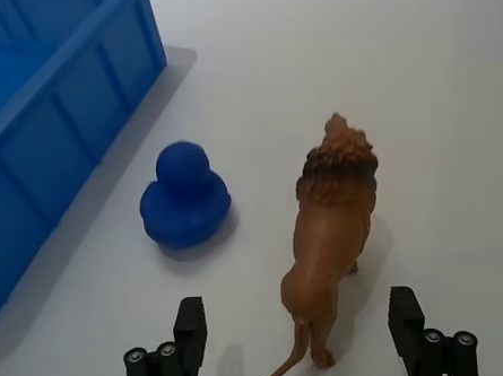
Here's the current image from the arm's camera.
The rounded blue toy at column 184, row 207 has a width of 0.042 metres.
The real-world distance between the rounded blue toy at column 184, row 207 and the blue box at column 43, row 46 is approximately 0.235 metres.
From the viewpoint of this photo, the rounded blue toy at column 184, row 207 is 0.220 metres away.
